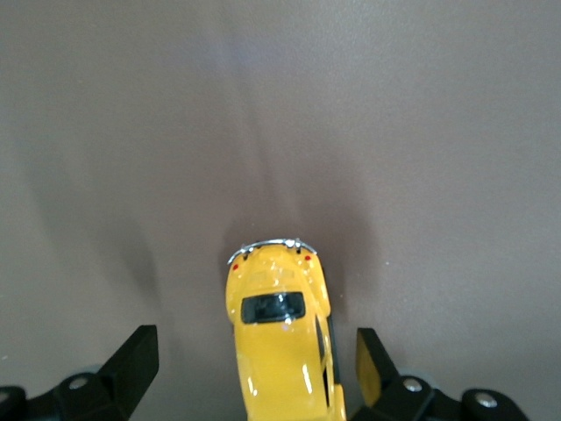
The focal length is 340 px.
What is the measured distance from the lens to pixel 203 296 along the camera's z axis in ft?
0.549

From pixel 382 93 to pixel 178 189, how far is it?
10.2cm

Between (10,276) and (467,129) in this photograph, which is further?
(10,276)

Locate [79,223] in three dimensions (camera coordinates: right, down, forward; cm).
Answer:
(-10.1, 0.6, 16.7)

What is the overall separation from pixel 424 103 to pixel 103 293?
0.585 ft

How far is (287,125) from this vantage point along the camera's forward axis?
152 millimetres

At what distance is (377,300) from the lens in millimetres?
161

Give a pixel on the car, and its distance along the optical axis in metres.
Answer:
[280,342], 0.136 metres

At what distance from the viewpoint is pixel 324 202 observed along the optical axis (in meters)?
0.156

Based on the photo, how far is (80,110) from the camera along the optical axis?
15.8cm

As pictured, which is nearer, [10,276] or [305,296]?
[305,296]

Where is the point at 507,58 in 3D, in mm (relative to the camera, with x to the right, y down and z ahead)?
(95, -65, 141)

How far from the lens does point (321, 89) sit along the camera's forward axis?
0.149 m

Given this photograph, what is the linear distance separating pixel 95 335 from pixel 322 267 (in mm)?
123

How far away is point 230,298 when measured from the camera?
5.85 inches

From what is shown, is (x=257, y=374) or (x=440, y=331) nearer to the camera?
(x=257, y=374)

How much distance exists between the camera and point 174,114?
15.5cm

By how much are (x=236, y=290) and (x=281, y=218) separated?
0.038 m
